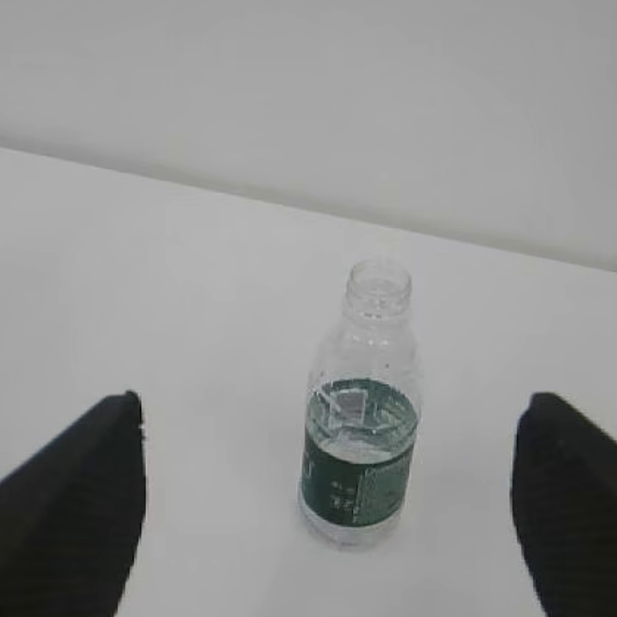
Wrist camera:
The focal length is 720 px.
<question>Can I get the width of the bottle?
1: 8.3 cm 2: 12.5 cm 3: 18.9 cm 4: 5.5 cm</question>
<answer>4</answer>
